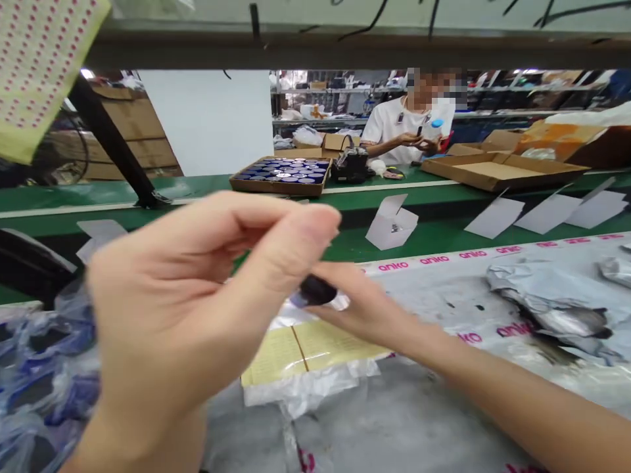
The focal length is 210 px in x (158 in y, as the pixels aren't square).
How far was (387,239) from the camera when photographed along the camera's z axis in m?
0.482

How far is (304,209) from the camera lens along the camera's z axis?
0.067 m

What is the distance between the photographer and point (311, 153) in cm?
183.0

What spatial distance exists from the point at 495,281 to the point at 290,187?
562 millimetres

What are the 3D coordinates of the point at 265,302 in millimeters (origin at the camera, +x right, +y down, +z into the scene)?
(-15, 27, 61)

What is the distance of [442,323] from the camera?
0.360 meters

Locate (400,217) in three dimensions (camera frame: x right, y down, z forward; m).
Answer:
(0.187, -0.058, 0.497)

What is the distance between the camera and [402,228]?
498 mm

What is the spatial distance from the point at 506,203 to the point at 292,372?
0.654 meters

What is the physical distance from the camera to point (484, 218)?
1.877ft

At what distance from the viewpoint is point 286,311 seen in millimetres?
331

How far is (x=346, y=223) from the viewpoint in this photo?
0.834 meters

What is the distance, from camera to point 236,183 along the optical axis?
2.213 ft

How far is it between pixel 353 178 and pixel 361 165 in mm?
68

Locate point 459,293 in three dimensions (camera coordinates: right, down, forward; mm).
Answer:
(250, 134, 411)
